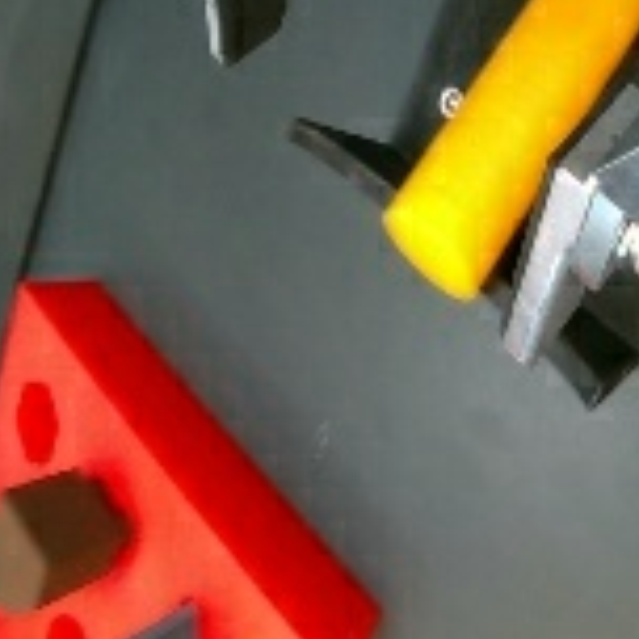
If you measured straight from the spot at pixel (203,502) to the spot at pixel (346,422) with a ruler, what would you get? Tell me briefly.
The distance is about 2.8in.
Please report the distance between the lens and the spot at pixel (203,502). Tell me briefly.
Maybe 11.9in.
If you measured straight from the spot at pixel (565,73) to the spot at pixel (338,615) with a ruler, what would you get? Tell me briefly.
I get 7.4in.
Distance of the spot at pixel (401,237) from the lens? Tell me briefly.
Close to 8.2in.
